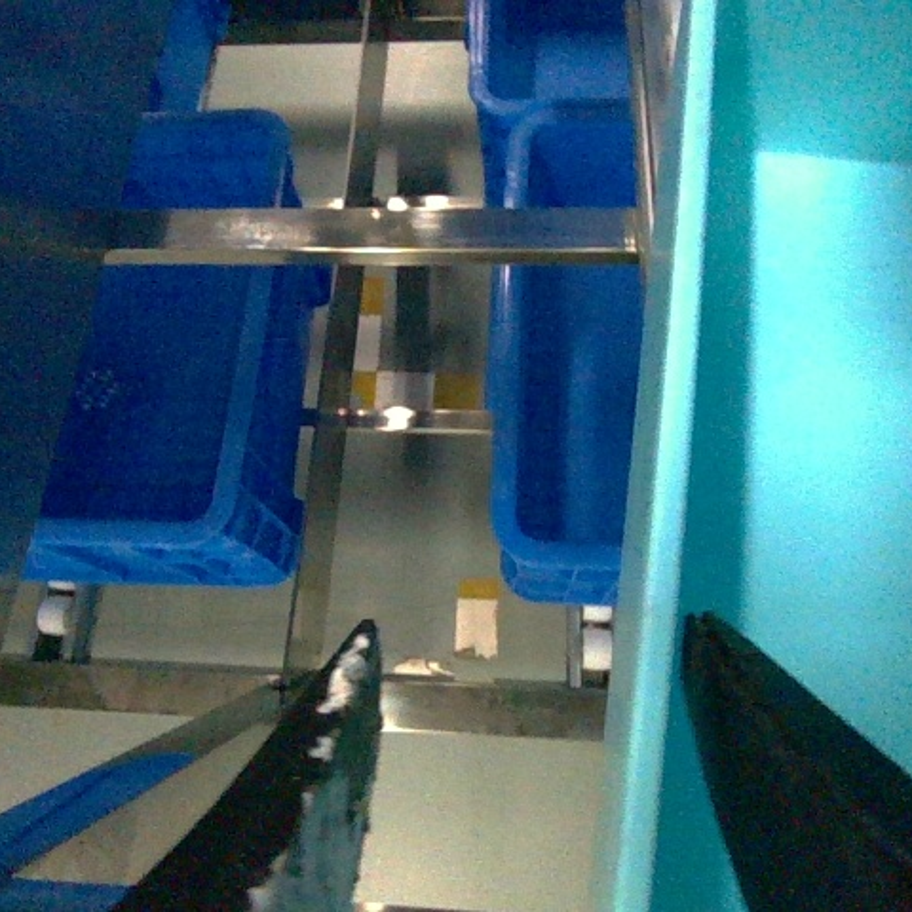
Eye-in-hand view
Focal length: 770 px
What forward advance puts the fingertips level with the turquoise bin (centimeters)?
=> The turquoise bin: 8 cm.
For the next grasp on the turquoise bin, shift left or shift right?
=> Right, I think.
